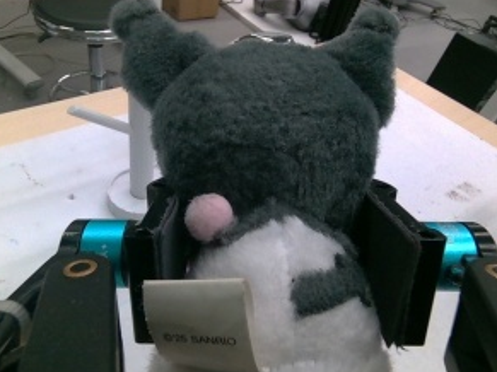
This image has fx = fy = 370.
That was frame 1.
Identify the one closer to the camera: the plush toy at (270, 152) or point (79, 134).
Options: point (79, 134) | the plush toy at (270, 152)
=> the plush toy at (270, 152)
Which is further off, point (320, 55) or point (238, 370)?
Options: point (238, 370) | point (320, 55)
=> point (320, 55)
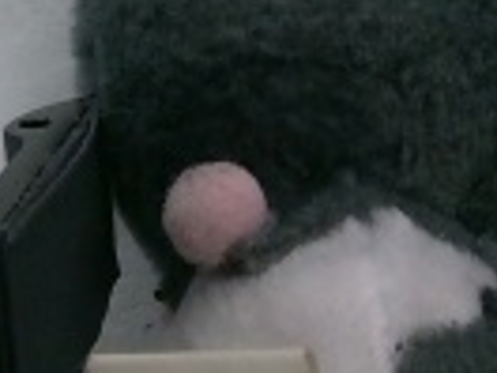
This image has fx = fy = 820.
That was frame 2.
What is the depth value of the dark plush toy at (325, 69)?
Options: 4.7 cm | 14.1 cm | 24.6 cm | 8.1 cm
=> 8.1 cm
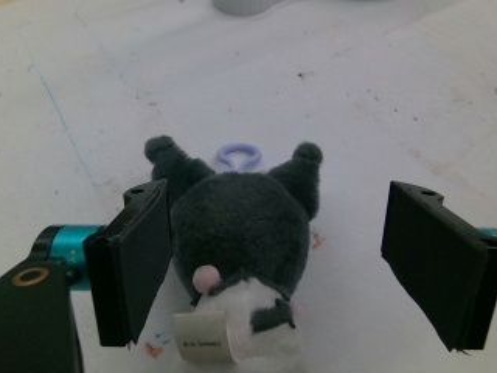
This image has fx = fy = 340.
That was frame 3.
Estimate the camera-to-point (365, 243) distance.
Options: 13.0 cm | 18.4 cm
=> 18.4 cm
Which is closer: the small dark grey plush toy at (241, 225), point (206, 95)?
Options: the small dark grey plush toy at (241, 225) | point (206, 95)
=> the small dark grey plush toy at (241, 225)
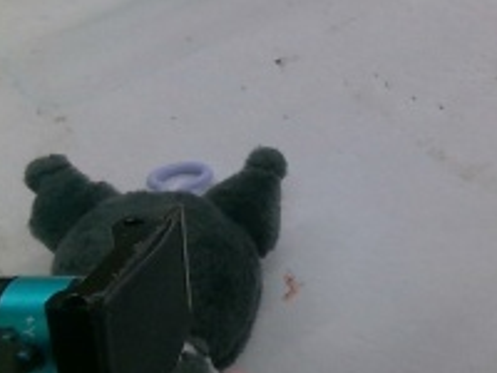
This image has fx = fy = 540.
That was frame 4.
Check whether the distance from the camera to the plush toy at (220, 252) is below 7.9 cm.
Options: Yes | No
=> No
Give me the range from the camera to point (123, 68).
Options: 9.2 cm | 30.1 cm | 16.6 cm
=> 30.1 cm
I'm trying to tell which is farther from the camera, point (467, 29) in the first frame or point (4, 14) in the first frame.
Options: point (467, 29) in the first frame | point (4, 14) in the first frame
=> point (467, 29) in the first frame
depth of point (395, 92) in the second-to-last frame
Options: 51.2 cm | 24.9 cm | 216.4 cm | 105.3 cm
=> 24.9 cm
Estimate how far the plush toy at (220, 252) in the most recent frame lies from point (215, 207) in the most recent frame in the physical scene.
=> 2.0 cm
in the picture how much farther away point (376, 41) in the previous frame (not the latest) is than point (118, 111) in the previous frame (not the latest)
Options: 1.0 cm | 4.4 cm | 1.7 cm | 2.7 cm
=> 4.4 cm
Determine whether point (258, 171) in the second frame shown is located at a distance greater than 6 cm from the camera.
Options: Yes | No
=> Yes
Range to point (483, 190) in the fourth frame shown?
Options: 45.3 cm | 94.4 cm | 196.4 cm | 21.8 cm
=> 21.8 cm
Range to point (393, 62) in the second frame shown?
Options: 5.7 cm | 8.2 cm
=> 8.2 cm
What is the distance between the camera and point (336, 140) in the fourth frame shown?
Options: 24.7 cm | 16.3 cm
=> 24.7 cm
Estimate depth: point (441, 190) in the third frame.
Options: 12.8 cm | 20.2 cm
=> 20.2 cm
